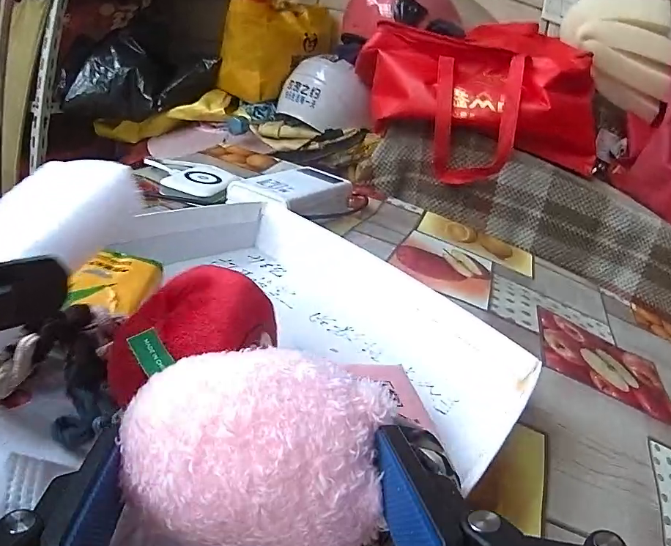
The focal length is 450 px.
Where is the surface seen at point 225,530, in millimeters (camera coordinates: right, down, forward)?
(-22, 55, 84)

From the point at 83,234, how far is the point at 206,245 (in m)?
0.211

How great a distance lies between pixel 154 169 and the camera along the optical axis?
50.1 cm

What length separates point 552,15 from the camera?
81.7 cm

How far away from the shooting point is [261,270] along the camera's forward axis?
33.5 cm

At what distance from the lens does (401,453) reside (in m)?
0.101

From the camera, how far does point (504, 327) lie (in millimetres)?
367

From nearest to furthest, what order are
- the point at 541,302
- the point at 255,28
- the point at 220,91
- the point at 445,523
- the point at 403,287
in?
the point at 445,523, the point at 403,287, the point at 541,302, the point at 255,28, the point at 220,91

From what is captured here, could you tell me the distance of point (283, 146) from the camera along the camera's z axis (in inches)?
32.32

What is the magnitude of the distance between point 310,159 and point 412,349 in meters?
0.582

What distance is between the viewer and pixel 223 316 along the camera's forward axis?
14.3cm

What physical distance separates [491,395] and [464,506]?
0.185 meters

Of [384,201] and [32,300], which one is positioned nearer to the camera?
[32,300]

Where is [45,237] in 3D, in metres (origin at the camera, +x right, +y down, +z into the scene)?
(-0.085, -0.012, 0.114)

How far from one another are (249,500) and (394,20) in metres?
0.842

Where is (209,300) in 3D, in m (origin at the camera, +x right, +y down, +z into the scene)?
(-0.041, 0.009, 0.145)

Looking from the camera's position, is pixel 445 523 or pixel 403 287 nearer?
pixel 445 523

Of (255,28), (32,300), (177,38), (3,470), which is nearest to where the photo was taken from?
(32,300)

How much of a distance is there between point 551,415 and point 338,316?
16.5 centimetres

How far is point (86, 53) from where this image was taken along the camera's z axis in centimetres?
85.3

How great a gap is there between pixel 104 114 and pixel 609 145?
1058 millimetres

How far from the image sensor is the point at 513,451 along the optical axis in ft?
0.764

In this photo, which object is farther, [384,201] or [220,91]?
[220,91]
